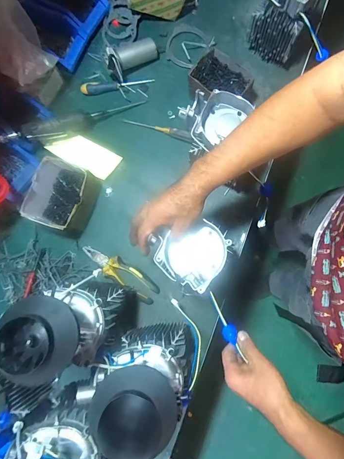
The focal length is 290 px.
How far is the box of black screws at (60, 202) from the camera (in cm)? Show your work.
Edge pixels: (31, 182), (94, 209)
Actual span across the view ≈ 16.0 cm
Span in the image = √((94 - 31)² + (209 - 182)²) = 69 px
Depth = focal length · actual span / span in the image = 290 · 16.0 / 69 = 67.2 cm
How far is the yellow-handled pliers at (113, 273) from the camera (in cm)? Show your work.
Edge pixels: (85, 246), (156, 293)
Actual span across the view ≈ 20.2 cm
Span in the image = √((156 - 85)² + (293 - 246)²) = 85 px
Depth = focal length · actual span / span in the image = 290 · 20.2 / 85 = 68.9 cm
